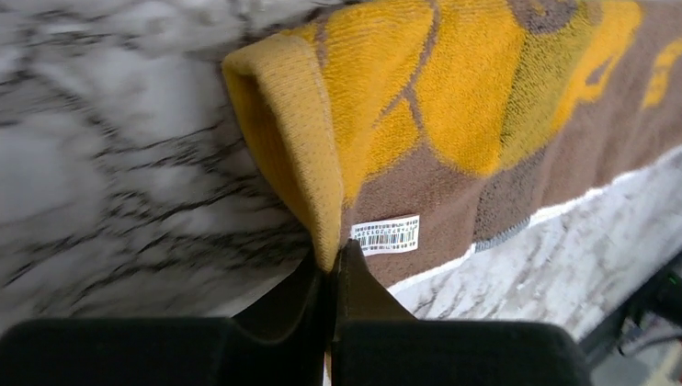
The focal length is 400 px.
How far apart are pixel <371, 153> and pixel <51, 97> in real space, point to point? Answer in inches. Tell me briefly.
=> approx 3.6 inches
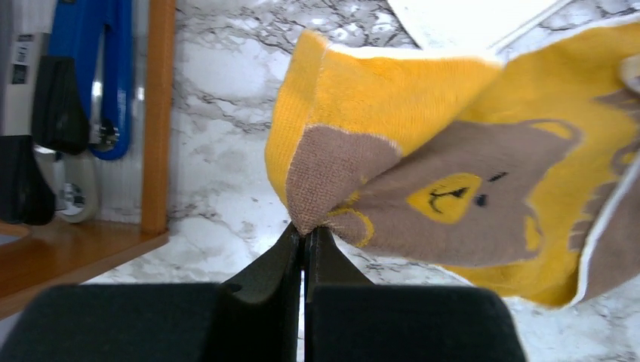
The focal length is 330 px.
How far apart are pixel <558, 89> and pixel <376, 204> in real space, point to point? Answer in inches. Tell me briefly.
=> approx 8.0 inches
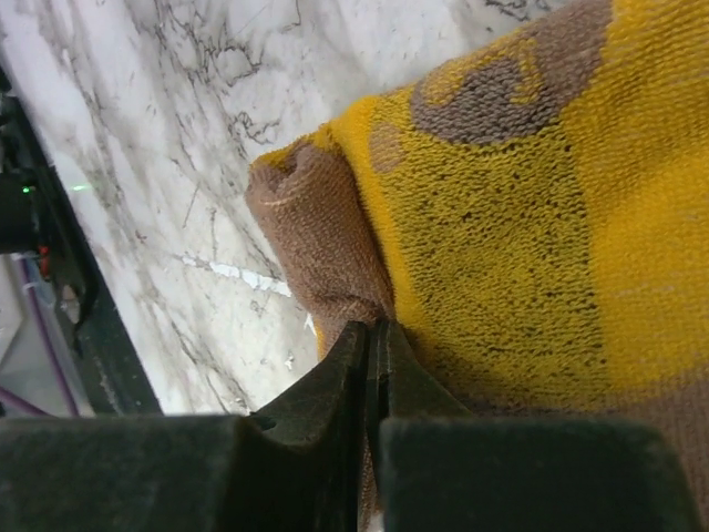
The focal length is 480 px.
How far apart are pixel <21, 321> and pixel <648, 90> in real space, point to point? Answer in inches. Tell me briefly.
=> approx 25.0 inches
